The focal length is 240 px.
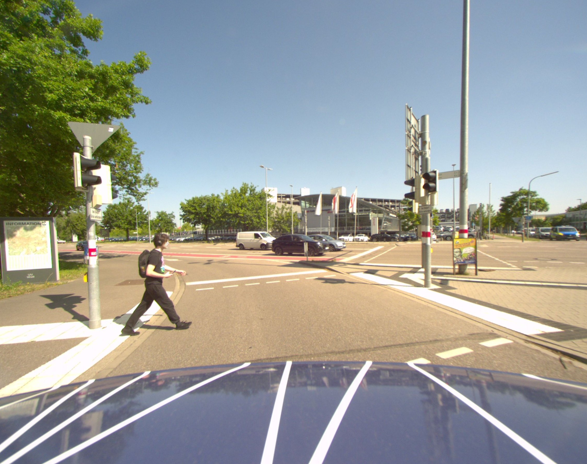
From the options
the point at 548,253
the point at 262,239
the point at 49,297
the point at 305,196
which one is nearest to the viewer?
the point at 49,297

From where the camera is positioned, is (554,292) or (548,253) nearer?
(554,292)

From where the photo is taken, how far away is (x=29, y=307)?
19.0ft

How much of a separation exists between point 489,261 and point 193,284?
14552 mm

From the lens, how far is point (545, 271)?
9167 millimetres

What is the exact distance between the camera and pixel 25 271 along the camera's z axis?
26.5ft

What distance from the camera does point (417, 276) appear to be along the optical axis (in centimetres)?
885

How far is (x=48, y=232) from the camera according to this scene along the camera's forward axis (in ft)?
27.4

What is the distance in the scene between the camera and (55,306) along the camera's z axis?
5879mm

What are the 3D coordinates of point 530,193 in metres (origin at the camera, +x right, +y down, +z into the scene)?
(34.25, -5.51, 35.15)

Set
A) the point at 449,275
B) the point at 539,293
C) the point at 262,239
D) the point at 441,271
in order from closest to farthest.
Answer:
1. the point at 539,293
2. the point at 449,275
3. the point at 441,271
4. the point at 262,239

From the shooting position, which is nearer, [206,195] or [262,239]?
[262,239]

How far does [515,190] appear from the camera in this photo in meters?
38.5

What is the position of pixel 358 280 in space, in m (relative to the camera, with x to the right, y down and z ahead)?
(2.37, 1.78, 8.59)

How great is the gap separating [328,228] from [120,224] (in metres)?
66.0

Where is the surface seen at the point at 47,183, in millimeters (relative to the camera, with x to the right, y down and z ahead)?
(-12191, -2396, 11607)

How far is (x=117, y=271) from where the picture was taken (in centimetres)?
1234

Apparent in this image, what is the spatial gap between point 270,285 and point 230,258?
35.4 ft

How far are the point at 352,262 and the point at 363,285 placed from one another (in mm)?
6208

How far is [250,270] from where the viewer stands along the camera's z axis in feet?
40.3

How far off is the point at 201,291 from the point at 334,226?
177 feet

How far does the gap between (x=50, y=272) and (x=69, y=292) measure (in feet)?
5.67
